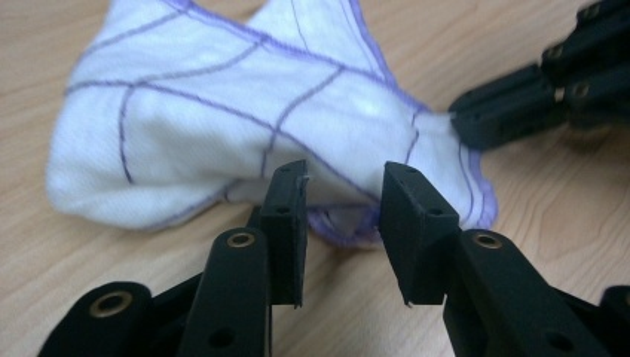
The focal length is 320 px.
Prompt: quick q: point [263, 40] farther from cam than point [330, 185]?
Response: Yes.

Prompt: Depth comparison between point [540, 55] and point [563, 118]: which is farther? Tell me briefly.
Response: Looks like point [540, 55].

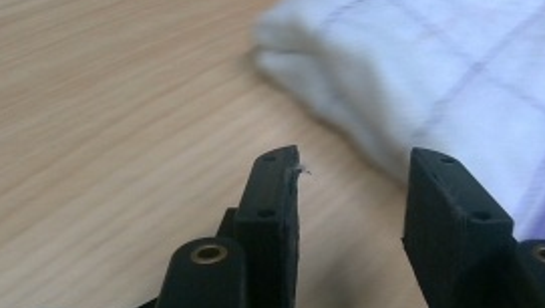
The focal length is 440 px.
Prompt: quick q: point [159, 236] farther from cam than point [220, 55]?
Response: No.

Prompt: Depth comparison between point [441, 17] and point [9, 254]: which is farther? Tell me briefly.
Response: Looks like point [441, 17].

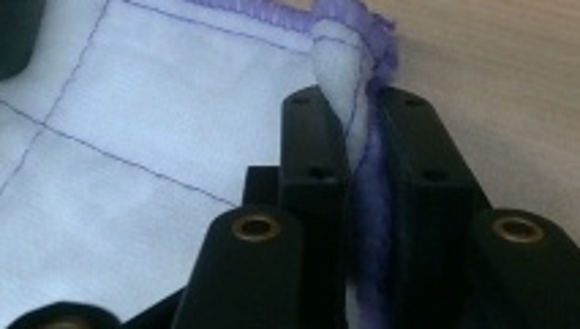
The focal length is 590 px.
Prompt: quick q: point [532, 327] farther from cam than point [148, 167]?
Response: No.

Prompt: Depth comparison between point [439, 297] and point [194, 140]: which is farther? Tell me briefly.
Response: Looks like point [194, 140].

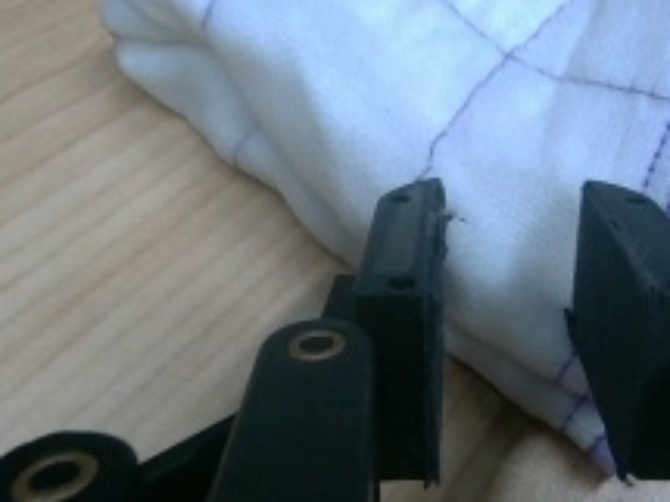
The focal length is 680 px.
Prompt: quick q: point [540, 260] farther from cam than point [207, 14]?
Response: No.

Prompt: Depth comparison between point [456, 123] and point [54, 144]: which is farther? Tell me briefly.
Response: Looks like point [54, 144].

